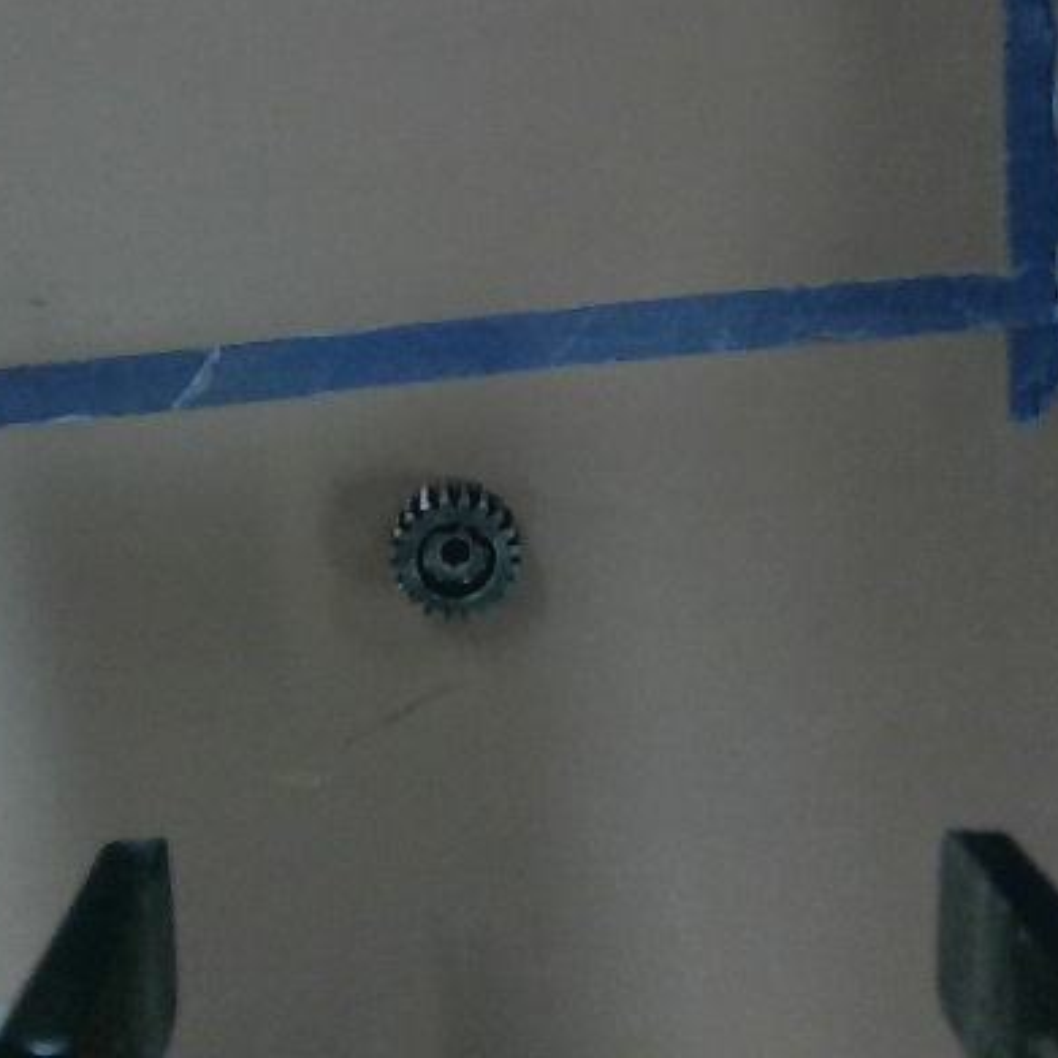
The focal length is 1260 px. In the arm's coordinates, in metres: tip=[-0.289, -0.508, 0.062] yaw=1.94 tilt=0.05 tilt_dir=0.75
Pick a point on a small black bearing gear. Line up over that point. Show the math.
Small black bearing gear: at (454, 554)
Where the gripper would land: (517, 687)
Offset right in the picture: about -0.011 m
Offset up in the picture: about 0.026 m
Picture right, in the arm's axes = (cos(yaw), sin(yaw)) = (cos(1.94), sin(1.94)) = (-0.361, 0.933)
Picture up, in the arm's axes = (-sin(yaw), cos(yaw)) = (-0.933, -0.361)
Move = offset right * picture right + offset up * picture up = -0.011 * (-0.361, 0.933) + 0.026 * (-0.933, -0.361) = (-0.020, -0.020) m
Target = tip + move = (-0.289, -0.508) + (-0.020, -0.020) = (-0.309, -0.528) m
Distance to move = sqrt((-0.020)^2 + (-0.020)^2) = 0.028 m
Lined up to begin with (within 0.02 m)? 0.028 >= 0.02, so no
